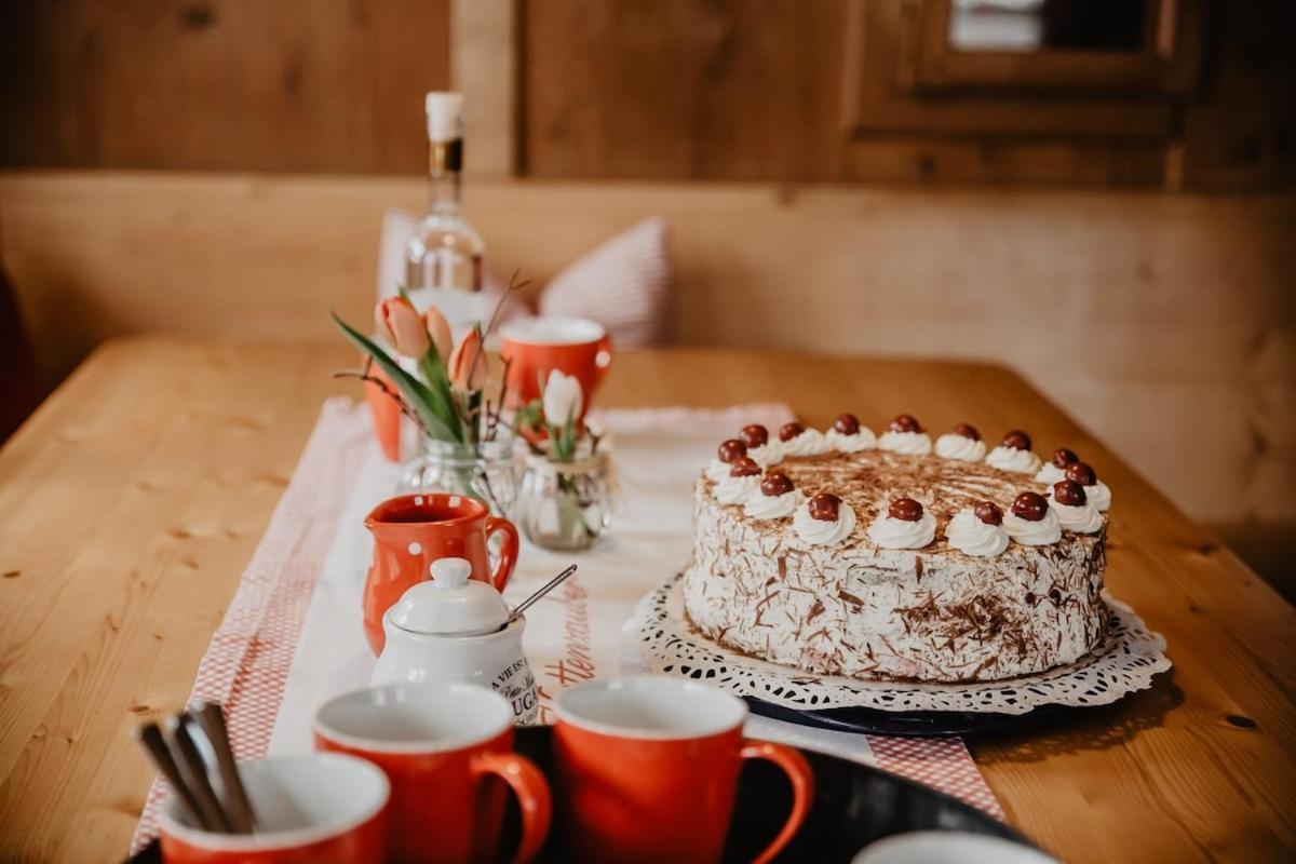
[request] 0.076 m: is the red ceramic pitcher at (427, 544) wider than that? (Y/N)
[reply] Y
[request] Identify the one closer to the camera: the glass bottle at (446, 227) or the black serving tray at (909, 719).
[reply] The black serving tray is nearer.
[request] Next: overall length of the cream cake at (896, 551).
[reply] 0.26 m end to end.
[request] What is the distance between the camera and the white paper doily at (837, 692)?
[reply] It's roughly 1.32 m from the lens.
